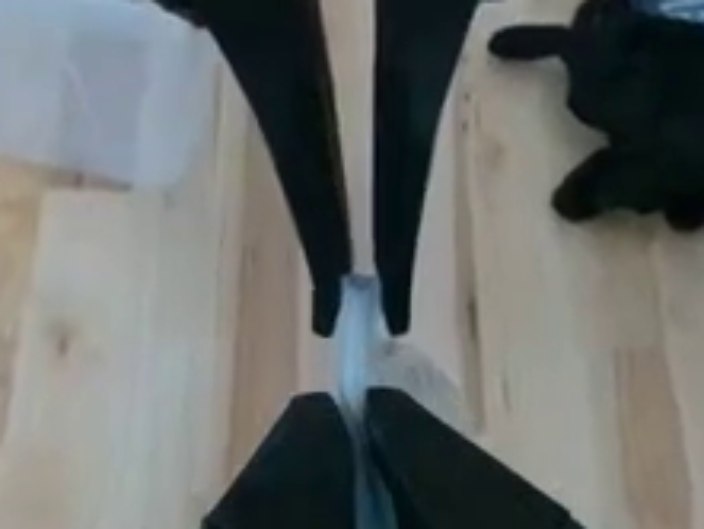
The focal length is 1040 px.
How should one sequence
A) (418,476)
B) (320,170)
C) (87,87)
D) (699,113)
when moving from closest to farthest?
(418,476) < (320,170) < (87,87) < (699,113)

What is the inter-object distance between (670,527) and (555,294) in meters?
0.123

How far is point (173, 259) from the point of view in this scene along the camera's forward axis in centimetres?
51.7

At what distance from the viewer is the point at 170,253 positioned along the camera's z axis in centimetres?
51.8

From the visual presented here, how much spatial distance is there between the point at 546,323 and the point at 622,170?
3.50 inches

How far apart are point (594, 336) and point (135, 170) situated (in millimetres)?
244

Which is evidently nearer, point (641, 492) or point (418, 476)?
point (418, 476)

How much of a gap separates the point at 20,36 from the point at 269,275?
16.7 cm

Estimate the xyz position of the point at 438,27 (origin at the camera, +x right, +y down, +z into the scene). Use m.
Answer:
(0.015, -0.044, 0.191)

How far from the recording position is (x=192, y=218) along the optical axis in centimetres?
53.1

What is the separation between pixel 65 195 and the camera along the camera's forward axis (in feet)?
1.739

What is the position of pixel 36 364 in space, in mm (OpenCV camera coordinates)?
(-150, 48, 480)

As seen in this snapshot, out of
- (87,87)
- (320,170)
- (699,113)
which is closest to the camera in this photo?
(320,170)

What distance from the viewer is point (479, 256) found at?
0.535 meters

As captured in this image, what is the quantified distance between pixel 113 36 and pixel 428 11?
26.2 cm

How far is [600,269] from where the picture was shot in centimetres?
53.8

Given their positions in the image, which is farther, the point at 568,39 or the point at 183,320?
the point at 568,39

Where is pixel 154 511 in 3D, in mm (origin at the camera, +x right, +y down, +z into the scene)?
(-88, 109, 451)

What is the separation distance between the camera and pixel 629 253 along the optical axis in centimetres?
54.4

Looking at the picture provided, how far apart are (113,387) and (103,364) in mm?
13

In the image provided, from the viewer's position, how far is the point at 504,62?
1.979 ft

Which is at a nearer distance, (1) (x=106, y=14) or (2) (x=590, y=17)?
(1) (x=106, y=14)

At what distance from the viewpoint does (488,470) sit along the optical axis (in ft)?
0.278
